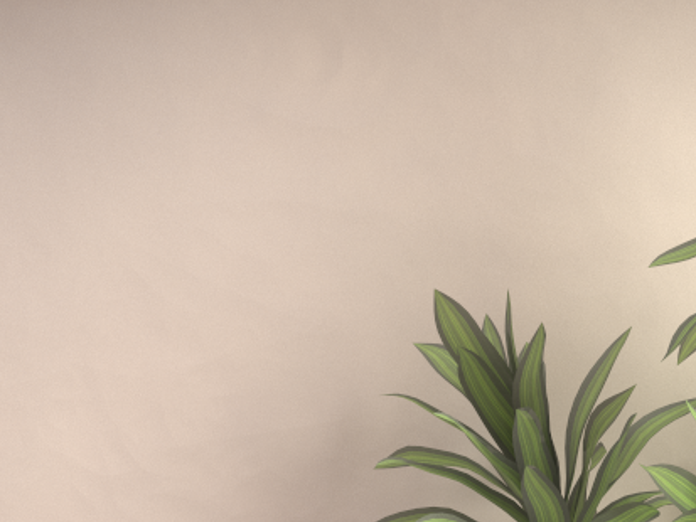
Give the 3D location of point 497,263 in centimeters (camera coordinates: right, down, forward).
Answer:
(27, 1, 276)

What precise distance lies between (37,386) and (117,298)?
0.22 metres

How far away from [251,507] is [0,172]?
0.76 meters

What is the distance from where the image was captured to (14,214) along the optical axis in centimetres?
281

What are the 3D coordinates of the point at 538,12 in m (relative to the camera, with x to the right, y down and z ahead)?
(0.33, -0.42, 2.80)

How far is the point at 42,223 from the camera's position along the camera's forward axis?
2800 mm

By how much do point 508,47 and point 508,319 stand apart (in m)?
0.56

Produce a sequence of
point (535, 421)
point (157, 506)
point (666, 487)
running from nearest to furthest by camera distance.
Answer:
point (666, 487) < point (535, 421) < point (157, 506)

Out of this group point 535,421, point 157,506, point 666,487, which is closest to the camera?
point 666,487

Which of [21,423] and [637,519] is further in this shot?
[21,423]

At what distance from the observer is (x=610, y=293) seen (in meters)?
2.75

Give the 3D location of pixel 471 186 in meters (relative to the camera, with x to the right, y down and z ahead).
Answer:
(0.22, -0.13, 2.78)

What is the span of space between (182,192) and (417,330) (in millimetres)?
489

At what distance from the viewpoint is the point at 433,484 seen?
2.74 metres

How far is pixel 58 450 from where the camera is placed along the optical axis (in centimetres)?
277

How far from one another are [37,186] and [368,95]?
62cm

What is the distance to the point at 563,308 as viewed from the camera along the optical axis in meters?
2.75

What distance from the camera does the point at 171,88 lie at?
281 centimetres

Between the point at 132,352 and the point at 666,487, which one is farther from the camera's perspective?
the point at 132,352

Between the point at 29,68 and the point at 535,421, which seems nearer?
the point at 535,421

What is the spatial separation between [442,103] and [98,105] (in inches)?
24.2

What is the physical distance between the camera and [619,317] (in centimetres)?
275

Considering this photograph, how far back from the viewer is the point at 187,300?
2781 mm
